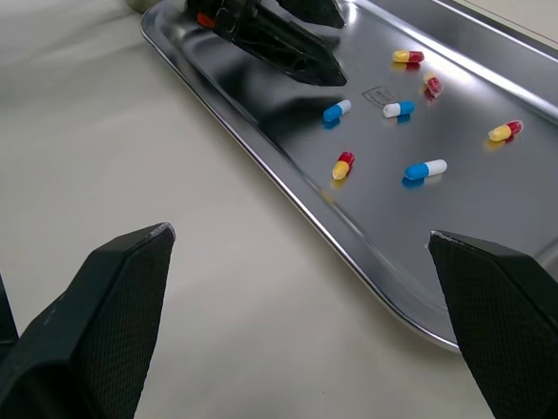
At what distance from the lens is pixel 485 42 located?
0.853 feet

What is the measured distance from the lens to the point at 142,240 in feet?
0.261

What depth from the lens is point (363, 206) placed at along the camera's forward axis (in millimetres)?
187

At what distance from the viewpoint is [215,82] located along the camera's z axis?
0.248m

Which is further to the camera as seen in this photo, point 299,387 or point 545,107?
point 545,107

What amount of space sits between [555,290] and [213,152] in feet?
0.555

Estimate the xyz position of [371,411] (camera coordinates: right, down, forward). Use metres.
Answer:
(0.032, 0.071, 0.128)

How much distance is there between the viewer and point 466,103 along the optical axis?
0.245 meters

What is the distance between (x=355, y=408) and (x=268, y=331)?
4.1 centimetres

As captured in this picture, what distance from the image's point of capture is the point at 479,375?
7.9 centimetres

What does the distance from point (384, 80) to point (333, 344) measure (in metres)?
0.189

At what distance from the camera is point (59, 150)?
20.2cm

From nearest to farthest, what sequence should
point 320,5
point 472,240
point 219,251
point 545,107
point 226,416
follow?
point 472,240
point 226,416
point 219,251
point 545,107
point 320,5

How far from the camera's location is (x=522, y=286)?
0.218ft

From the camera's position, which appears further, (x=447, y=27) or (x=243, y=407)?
(x=447, y=27)

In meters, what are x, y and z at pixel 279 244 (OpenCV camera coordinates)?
(0.000, 0.016, 0.169)

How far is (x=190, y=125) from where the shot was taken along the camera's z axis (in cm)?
21.7

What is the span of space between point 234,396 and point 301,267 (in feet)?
0.191

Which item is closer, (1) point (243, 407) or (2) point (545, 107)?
(1) point (243, 407)

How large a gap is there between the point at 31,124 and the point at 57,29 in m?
0.112

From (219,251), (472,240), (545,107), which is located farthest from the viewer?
(545,107)

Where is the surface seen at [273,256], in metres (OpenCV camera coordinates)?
(-0.003, 0.021, 0.165)

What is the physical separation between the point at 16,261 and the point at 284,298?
0.393ft
